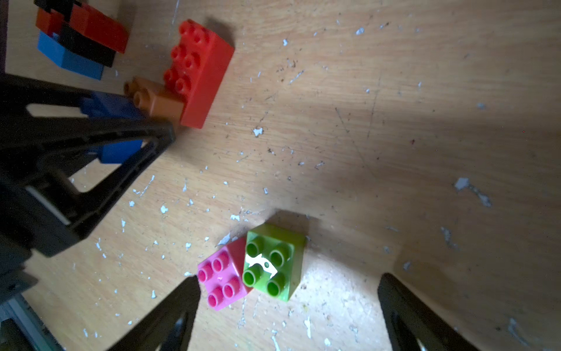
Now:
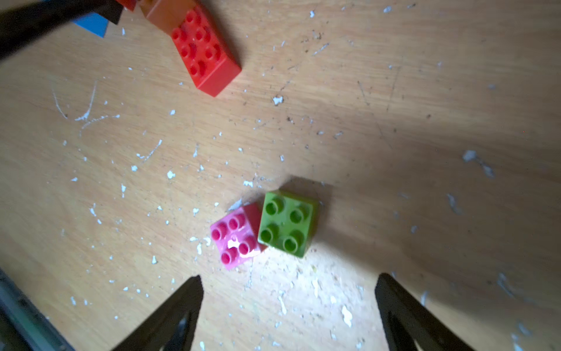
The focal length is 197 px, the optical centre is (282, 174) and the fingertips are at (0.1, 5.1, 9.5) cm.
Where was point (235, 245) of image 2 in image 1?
[221, 287]
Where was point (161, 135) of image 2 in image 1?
[153, 171]
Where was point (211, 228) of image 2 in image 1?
[198, 268]
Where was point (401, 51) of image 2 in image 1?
[377, 73]
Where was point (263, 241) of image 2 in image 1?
[247, 284]
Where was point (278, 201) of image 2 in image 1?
[258, 242]
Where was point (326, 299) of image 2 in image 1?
[320, 341]
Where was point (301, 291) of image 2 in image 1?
[294, 331]
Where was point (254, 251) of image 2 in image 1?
[239, 293]
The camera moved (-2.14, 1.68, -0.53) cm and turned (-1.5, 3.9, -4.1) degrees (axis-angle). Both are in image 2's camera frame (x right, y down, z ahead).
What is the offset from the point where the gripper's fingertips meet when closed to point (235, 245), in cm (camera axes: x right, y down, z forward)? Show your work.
Match in image 1: (221, 287)
Lens distortion: small
Corrected for the turn = (221, 287) rotated by (1.5, -3.9, 4.1) degrees = (199, 278)
Disparity in x = 199 − 235 = -36 px
Pixels from centre = 199 − 282 = -83 px
Depth = (focal length × move right − pixels from centre × move ahead) ÷ disparity = (197 × (-2.14) − (-83) × (-0.53)) ÷ (-36) = (-421.58 − 43.99) ÷ (-36) = -465.57 ÷ (-36) = 12.9 cm
Right of the camera ≈ -3.1 cm
Down from the camera ≈ 4.4 cm
Offset = (right, down, depth) − fingertips = (-3.1, 4.4, 12.9) − (0.1, 5.1, 9.5) = (-3.2, -0.7, 3.4) cm
Between the fingers? no
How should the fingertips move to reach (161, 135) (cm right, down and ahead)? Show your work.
Match in image 1: (153, 171)
Lens distortion: small
Corrected for the turn = (153, 171) rotated by (1.5, -3.9, 4.1) degrees = (133, 155)
Disparity in x = 133 − 161 = -28 px
Pixels from centre = 133 − 282 = -149 px
Depth = (focal length × move right − pixels from centre × move ahead) ÷ disparity = (197 × (-2.14) − (-149) × (-0.53)) ÷ (-28) = (-421.58 − 78.97) ÷ (-28) = -500.55 ÷ (-28) = 17.9 cm
Right of the camera ≈ -11.0 cm
Down from the camera ≈ -3.2 cm
Offset = (right, down, depth) − fingertips = (-11.0, -3.2, 17.9) − (0.1, 5.1, 9.5) = (-11.1, -8.3, 8.4) cm
Between the fingers? no
